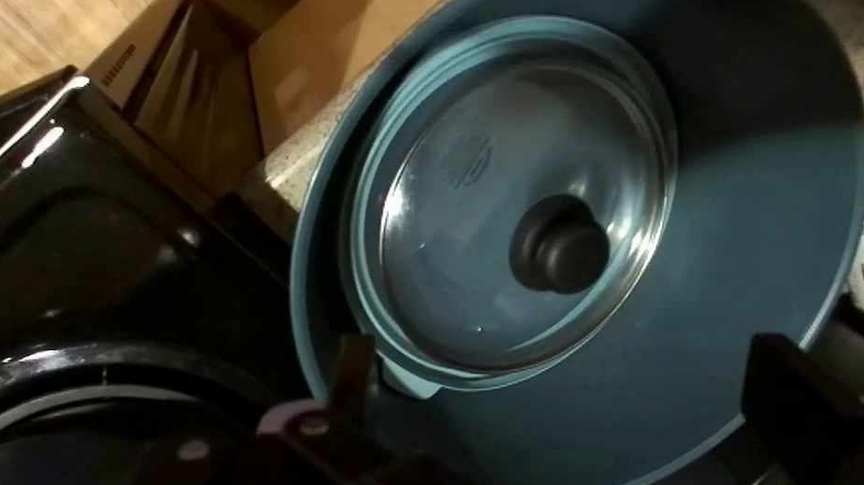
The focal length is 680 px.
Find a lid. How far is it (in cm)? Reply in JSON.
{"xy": [480, 210], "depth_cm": 37.5}
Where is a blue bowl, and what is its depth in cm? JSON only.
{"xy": [759, 239], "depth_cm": 40.3}
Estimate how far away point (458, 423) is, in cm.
41.5
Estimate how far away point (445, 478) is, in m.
0.094
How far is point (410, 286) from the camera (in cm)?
38.2
